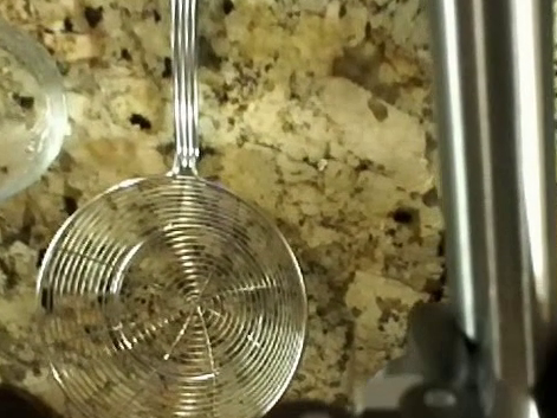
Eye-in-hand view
For this image, is the camera closer to the bar handle at (487, 103) or not, when compared with the round strainer at (172, 313)? Answer yes or no.
yes
How far away from the viewer does the spot at (300, 178) sit? A rough figure will do.
46cm
If I'm looking through this camera, how far away is the spot at (182, 201)? A rough figure will do.
47cm
Depth order question: does the spot at (485, 277) come after the spot at (315, 195) going away from the camera? Answer yes or no.
no
Quick check: how far is the round strainer at (172, 313) from the bar handle at (487, 103)? A rough figure will do.
37cm
Where along the depth axis is the spot at (282, 19), counting from the camera? A rough figure will do.
43cm
Give me the depth of the spot at (141, 411). A rough figure will do.
49cm
